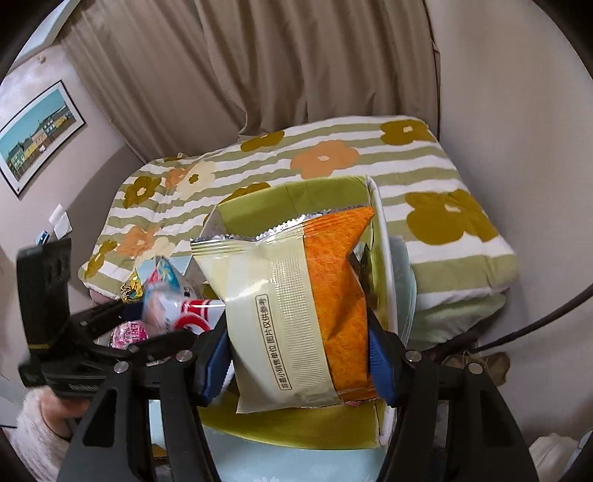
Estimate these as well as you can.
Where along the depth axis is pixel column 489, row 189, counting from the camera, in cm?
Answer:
61.8 cm
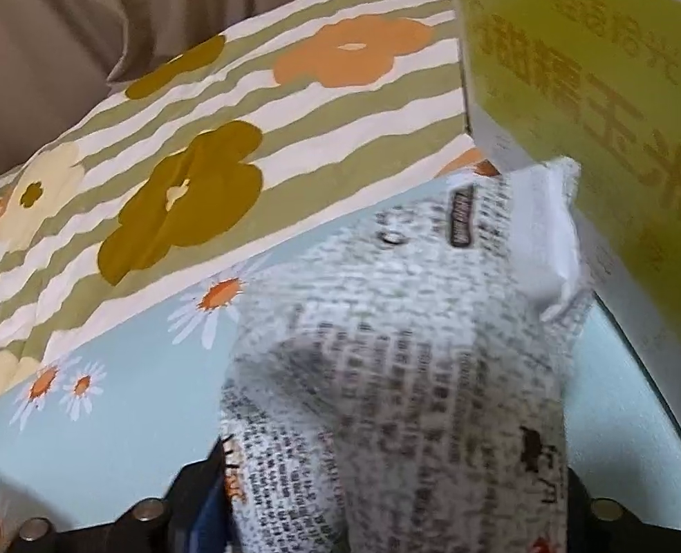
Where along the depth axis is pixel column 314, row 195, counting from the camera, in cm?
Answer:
49.2 cm
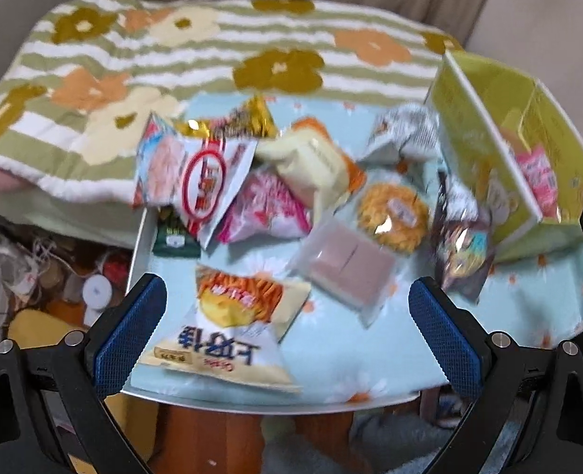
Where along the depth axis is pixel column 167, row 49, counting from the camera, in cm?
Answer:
75.6 cm
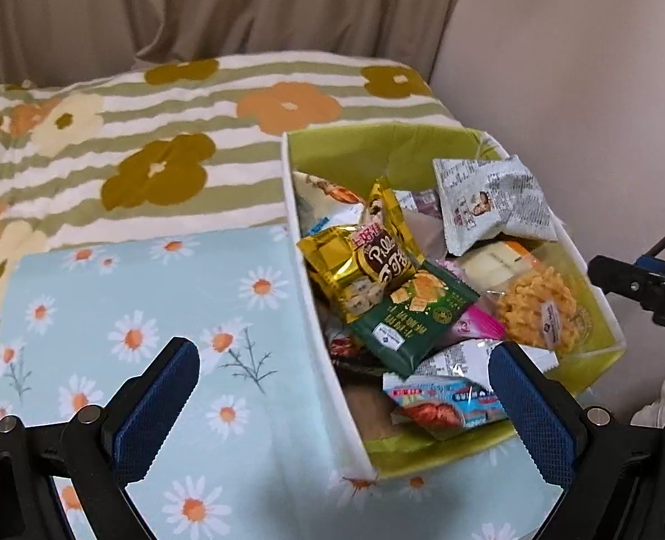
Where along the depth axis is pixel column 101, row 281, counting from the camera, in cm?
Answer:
34.6 cm
